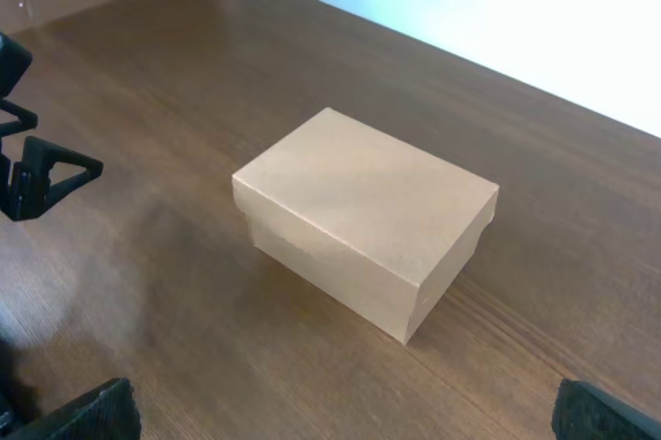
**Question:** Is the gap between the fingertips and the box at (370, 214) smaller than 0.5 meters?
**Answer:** yes

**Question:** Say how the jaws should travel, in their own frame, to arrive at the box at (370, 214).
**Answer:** right 0.015 meters, then down 0.059 meters, then forward 0.266 meters

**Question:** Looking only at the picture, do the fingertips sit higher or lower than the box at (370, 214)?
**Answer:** lower

